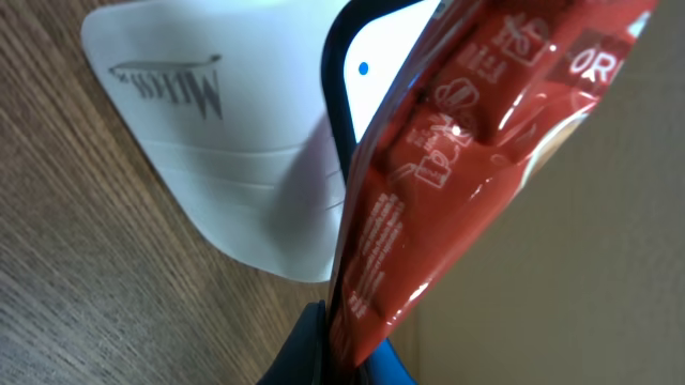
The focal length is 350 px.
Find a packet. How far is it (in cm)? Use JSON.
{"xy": [515, 62], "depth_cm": 5.3}
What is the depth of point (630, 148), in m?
0.17
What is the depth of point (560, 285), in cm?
24.5
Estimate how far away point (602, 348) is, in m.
0.25
